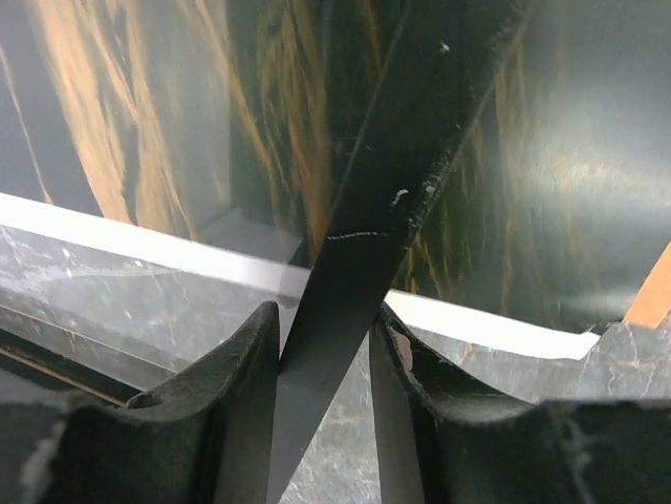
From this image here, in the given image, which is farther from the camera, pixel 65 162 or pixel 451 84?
pixel 65 162

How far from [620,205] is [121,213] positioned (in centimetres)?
15.6

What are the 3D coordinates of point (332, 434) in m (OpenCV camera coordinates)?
(-0.001, 0.081, 0.202)

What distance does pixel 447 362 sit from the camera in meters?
0.093

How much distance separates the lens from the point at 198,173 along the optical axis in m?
0.141

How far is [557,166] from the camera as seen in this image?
116mm

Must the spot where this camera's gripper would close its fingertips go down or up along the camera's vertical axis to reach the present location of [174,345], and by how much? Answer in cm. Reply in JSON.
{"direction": "down", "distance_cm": 2.1}

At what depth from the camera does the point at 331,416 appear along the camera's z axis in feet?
0.641

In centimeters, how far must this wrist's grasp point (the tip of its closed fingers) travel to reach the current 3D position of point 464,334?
4.9

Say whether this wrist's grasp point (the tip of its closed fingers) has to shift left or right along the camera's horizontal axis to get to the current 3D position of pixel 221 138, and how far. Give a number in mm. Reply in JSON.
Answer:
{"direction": "left", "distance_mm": 30}

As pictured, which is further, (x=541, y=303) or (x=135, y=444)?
(x=541, y=303)

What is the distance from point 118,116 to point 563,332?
0.507 ft

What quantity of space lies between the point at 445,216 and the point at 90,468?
111mm

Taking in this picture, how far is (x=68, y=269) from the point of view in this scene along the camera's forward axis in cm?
18.3

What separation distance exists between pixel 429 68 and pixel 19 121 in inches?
5.35

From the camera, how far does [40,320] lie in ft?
0.679

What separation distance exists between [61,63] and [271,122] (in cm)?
6.6

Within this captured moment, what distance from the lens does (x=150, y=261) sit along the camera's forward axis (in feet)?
0.558

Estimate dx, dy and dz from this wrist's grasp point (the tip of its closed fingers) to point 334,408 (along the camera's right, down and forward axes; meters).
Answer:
(0.003, 0.048, 0.043)

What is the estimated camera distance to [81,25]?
12.4 centimetres

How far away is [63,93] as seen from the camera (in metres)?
0.138

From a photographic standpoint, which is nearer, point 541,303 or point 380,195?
point 380,195

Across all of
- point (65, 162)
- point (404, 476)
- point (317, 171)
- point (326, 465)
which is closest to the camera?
point (404, 476)

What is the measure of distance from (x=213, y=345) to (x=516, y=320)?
0.118m

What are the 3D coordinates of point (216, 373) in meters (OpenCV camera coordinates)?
(-0.023, 0.024, 0.088)

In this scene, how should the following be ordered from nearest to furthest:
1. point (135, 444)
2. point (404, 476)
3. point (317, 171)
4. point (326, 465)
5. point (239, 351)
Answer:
point (135, 444) < point (404, 476) < point (239, 351) < point (317, 171) < point (326, 465)

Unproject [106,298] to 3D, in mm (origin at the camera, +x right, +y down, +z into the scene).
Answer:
(-96, 20, 188)
